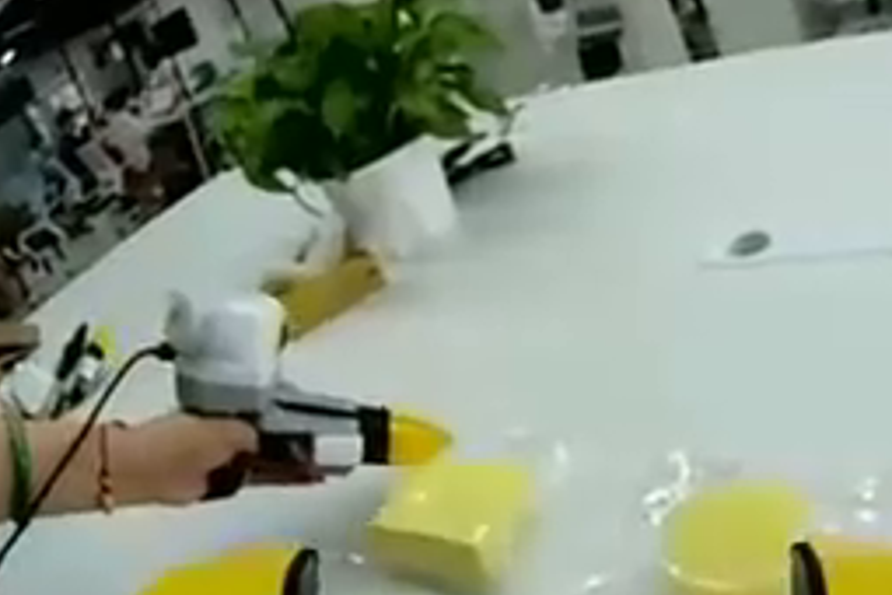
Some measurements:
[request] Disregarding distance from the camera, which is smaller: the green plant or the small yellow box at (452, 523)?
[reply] the small yellow box
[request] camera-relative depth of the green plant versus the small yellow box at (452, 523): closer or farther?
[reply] farther
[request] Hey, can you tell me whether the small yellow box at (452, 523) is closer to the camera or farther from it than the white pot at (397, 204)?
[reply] closer
